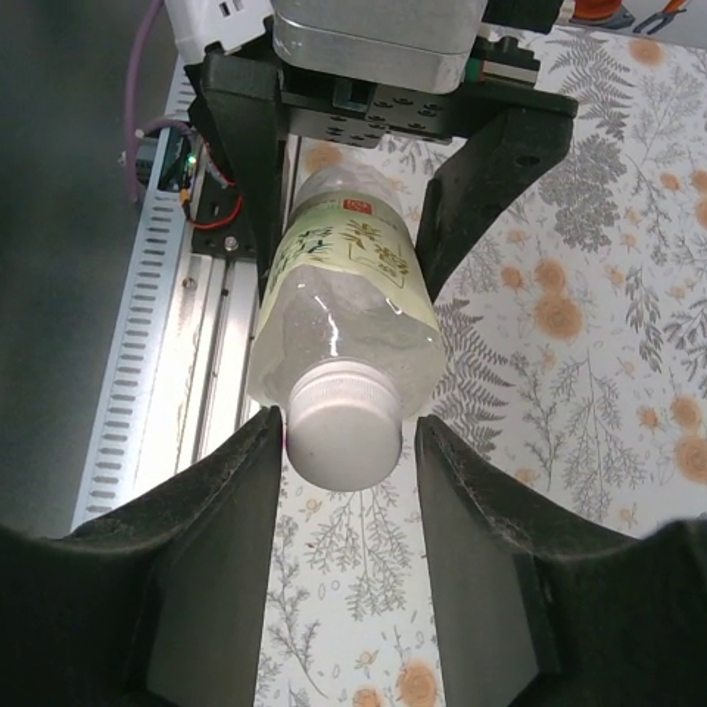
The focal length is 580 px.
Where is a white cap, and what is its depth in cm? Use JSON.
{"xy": [343, 411], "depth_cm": 13.9}
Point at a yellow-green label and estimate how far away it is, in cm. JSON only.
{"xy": [346, 231], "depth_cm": 20.1}
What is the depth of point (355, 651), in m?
0.43
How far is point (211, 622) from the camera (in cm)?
7.7
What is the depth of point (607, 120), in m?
0.62
